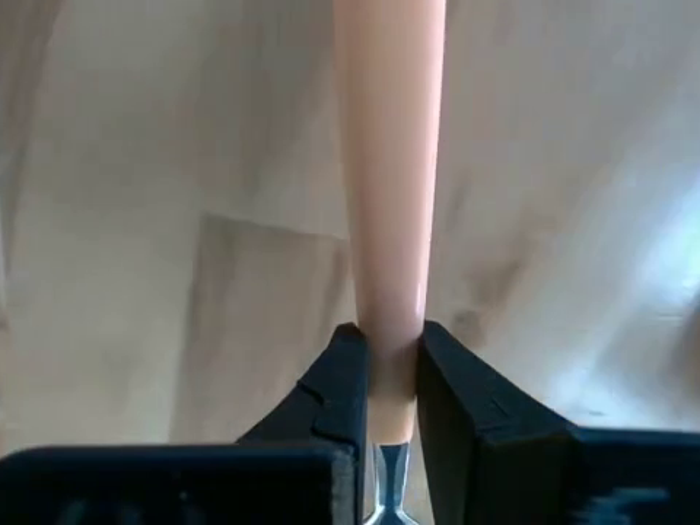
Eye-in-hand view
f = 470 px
The distance from the camera to pixel (433, 215) is 12.4 centimeters.
The camera is separated from pixel (76, 420) by 14.6 centimeters.
The depth of pixel (48, 105) is 9.9 centimeters.
Along the camera's viewing axis, pixel (446, 113) is 11.1 centimeters out.
The camera sees pixel (96, 270) at a depth of 12.0 centimeters.
The distance from the camera to pixel (656, 183) comes out to 12.8 centimeters.
As the crow flies, pixel (263, 279) to pixel (446, 113) is 6.3 centimeters.
